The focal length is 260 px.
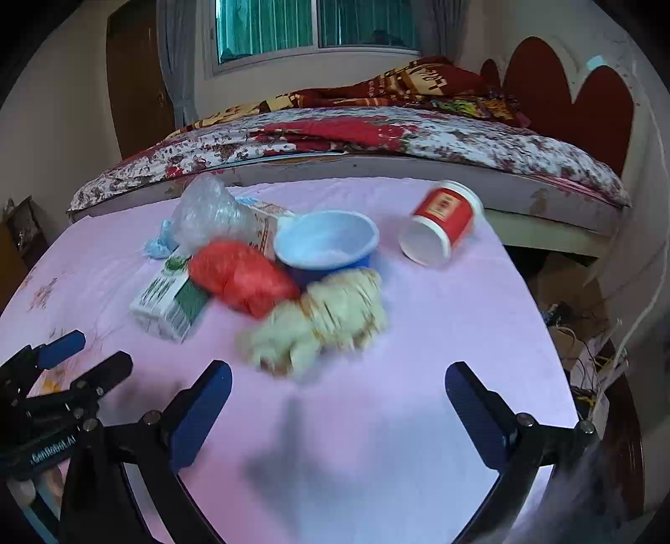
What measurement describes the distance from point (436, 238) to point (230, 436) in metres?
0.223

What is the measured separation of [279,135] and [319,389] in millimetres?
480

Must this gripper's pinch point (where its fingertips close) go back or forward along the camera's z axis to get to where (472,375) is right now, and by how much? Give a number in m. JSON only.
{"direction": "back", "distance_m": 0.038}

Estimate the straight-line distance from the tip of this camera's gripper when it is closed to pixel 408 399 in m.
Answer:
0.061

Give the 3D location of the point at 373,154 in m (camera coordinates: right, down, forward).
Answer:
(0.070, -0.260, 0.448)

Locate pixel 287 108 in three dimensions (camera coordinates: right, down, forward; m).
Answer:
(-0.242, -0.880, 1.019)

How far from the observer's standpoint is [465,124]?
637 millimetres

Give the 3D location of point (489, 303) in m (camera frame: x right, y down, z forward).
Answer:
(0.137, 0.013, 0.203)

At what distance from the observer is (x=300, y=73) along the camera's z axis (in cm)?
133.7

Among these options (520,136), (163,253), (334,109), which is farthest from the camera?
(334,109)

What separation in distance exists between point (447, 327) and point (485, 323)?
37 mm

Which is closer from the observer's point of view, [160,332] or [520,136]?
[160,332]

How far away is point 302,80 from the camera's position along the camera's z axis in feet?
4.485

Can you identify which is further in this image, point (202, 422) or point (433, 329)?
point (433, 329)

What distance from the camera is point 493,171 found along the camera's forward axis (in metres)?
0.427

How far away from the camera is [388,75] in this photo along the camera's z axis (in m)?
1.172

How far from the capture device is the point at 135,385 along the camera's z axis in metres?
0.161

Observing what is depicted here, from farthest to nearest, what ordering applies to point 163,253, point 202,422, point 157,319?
point 163,253 → point 157,319 → point 202,422

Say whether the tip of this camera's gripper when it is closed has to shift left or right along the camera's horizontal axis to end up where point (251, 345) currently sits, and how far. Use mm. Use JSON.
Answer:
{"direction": "left", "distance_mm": 51}

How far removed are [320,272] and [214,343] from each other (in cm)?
10.7

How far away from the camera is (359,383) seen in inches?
6.44

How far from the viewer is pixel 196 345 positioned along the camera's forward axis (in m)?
0.193

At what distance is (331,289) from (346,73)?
1.899m

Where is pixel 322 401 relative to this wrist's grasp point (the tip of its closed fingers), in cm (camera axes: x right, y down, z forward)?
(-1.0, 3.7, 2.6)

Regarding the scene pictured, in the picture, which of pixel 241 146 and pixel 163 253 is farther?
pixel 241 146

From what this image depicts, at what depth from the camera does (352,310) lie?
0.161 meters

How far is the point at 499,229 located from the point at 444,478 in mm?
602
